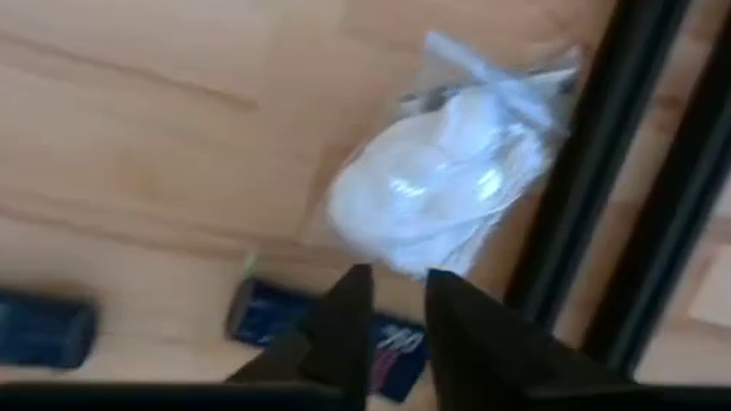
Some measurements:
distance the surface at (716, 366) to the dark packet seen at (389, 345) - 20.1 cm
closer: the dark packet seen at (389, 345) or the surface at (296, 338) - the surface at (296, 338)
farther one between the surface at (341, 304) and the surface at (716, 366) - the surface at (716, 366)
